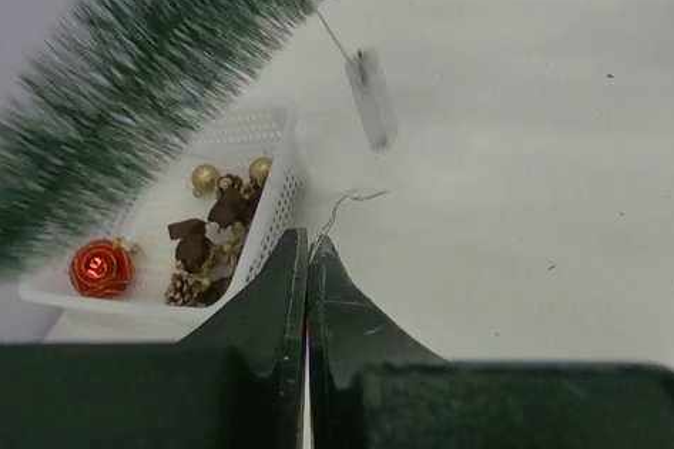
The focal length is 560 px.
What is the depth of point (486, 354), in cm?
46.7
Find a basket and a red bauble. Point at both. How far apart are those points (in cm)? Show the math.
Basket: at (255, 130), depth ≈ 67.5 cm
Red bauble: at (103, 262), depth ≈ 69.0 cm
Gap across the image ≈ 25.1 cm
Depth gap = 69.0 - 67.5 = 1.5 cm
Straight-line distance = √(gap across the image² + depth gap²) = √(25.1² + 1.5²) = 25.1 cm
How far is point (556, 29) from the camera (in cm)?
62.0
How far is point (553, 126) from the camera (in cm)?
55.4
